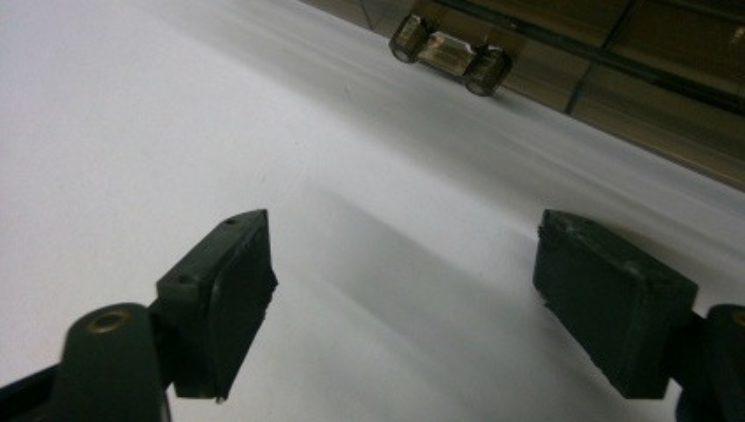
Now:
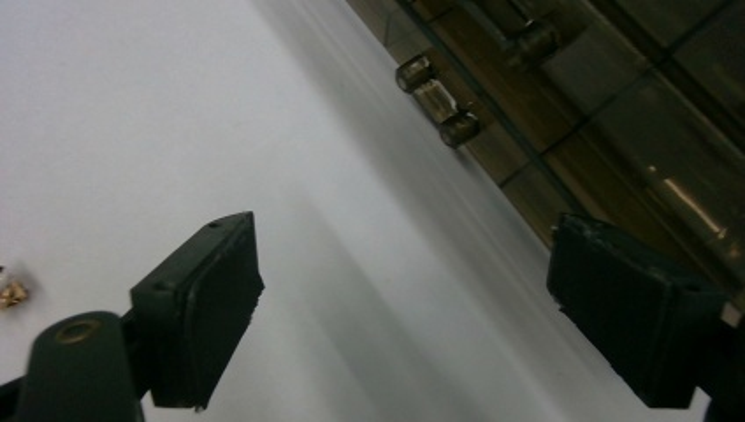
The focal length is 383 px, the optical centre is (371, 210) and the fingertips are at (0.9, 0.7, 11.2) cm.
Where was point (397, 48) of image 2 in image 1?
[385, 24]
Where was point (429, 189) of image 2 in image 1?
[483, 152]
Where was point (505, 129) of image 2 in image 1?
[540, 41]
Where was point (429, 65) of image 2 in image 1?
[422, 20]
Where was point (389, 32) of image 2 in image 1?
[368, 13]
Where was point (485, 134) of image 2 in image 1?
[520, 62]
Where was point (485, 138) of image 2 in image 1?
[521, 65]
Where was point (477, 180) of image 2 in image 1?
[534, 118]
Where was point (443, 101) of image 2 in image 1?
[455, 51]
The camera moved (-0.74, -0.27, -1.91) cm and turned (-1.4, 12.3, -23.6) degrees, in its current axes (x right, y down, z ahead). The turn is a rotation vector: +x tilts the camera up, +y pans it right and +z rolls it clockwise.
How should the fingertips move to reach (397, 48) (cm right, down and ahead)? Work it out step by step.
In image 1: (385, 24)
Lens distortion: small
Corrected for the turn = (385, 24) rotated by (1.4, -12.3, 23.6) degrees = (381, 18)
Disparity in y = 18 − 48 = -30 px
Pixels from centre = 18 − 210 = -192 px
Depth = (focal length × move down − pixels from centre × move ahead) / disparity = (383 × (-0.27) − (-192) × (-1.91)) / (-30) = (-103.41 − 366.72) / (-30) = -470.13 / (-30) = 15.7 cm
Right of the camera = (x − centre x) × depth / focal length = (397 − 371) × 15.7 / 383 = 1.1 cm
Down from the camera = (y − centre y) × depth / focal length = (48 − 210) × 15.7 / 383 = -6.6 cm
Offset = (right, down, depth) − fingertips = (1.1, -6.6, 15.7) − (0.9, 0.7, 11.2) = (0.2, -7.3, 4.5) cm
Between the fingers? no
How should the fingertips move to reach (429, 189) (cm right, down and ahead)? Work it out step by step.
In image 1: (483, 152)
Lens distortion: small
Corrected for the turn = (483, 152) rotated by (1.4, -12.3, 23.6) degrees = (415, 177)
Disparity in x = 415 − 429 = -14 px
Pixels from centre = 415 − 371 = 44 px
Depth = (focal length × move right − pixels from centre × move ahead) / disparity = (383 × (-0.74) − 44 × (-1.91)) / (-14) = (-283.42 − (-84.04)) / (-14) = -199.38 / (-14) = 14.2 cm
Right of the camera = (x − centre x) × depth / focal length = (429 − 371) × 14.2 / 383 = 2.2 cm
Down from the camera = (y − centre y) × depth / focal length = (189 − 210) × 14.2 / 383 = -0.8 cm
Offset = (right, down, depth) − fingertips = (2.2, -0.8, 14.2) − (0.9, 0.7, 11.2) = (1.3, -1.5, 3.0) cm
Between the fingers? no
